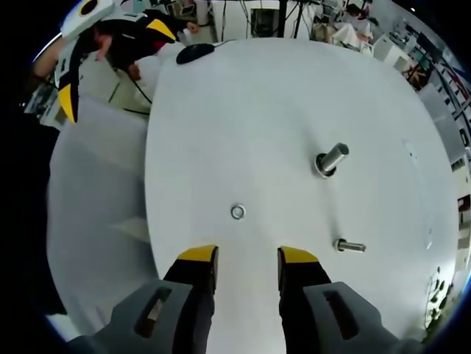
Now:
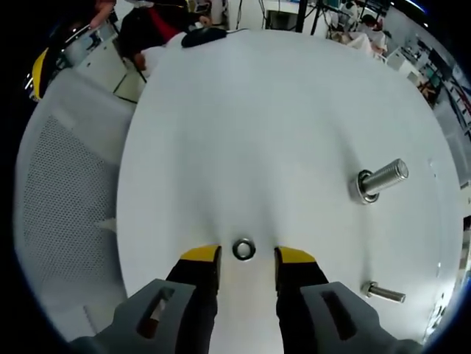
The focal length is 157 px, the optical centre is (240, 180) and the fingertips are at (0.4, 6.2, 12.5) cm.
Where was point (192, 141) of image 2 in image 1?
[196, 147]
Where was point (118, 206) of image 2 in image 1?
[147, 207]
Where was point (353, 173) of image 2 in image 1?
[314, 155]
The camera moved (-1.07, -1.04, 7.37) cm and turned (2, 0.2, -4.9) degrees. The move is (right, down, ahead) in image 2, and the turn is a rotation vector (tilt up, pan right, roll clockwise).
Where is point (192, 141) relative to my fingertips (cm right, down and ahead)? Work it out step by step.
Match in image 1: (196, 147)
Lens distortion: small
Without the rotation = (196, 147) rotated by (-2, -0.2, 4.9) degrees = (198, 149)
Parallax in y = 149 - 141 = 8 px, too small to triangulate
Depth by eye ≈ 15.5 cm
Right of the camera ≈ -5.0 cm
Down from the camera ≈ -4.0 cm
Offset = (right, down, depth) - fingertips = (-5.0, -4.0, 15.5) - (0.4, 6.2, 12.5) = (-5.4, -10.2, 3.0) cm
Would closing now pinch that exact spot? no
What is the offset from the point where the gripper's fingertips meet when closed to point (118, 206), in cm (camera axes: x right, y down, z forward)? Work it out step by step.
Match in image 1: (147, 207)
Lens distortion: too large to triangulate
Depth by eye ≈ 13.4 cm
Right of the camera ≈ -13.7 cm
Down from the camera ≈ 2.9 cm
Offset = (right, down, depth) - fingertips = (-13.7, 2.9, 13.4) - (0.4, 6.2, 12.5) = (-14.1, -3.3, 0.9) cm
Would closing now pinch that exact spot? no
